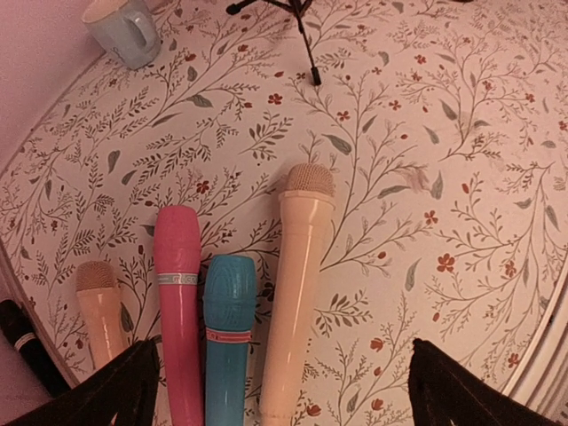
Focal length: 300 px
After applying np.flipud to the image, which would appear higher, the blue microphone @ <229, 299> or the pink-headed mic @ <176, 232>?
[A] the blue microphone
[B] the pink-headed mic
A
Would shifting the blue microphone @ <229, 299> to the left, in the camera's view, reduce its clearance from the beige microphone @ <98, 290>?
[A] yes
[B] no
A
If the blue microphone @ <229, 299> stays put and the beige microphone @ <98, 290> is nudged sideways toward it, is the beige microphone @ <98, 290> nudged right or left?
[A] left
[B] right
B
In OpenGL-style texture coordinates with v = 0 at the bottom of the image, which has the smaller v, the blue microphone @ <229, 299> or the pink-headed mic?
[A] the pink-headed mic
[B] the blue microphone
B
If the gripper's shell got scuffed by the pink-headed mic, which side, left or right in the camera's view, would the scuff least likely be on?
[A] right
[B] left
A
